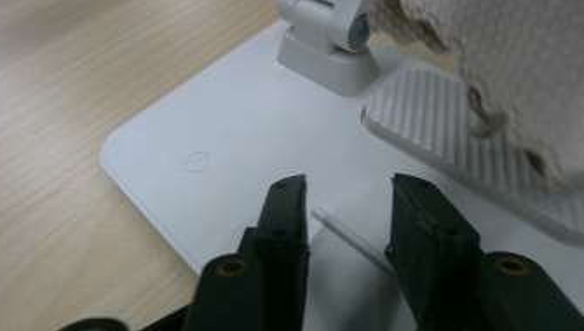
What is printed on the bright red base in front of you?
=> The base is white, not red; it has a power symbol.
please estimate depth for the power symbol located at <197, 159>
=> around 14.5 cm
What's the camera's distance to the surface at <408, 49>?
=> around 19.4 cm
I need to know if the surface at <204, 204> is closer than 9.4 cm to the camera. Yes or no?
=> no
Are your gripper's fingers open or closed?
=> Your gripper's fingers are open, with a gap between them.
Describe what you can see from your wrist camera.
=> A white, flat base with rounded corners rests on a light wood-grain surface, with a hinged joint at its back and a ribbed area to the right. A pale textured fabric hangs into the upper right. Two dark gripper fingers reach in from the bottom, with a thin pale stick-like object near them.
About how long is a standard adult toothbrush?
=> Around 19 centimetres.
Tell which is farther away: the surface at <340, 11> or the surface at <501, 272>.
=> the surface at <340, 11>
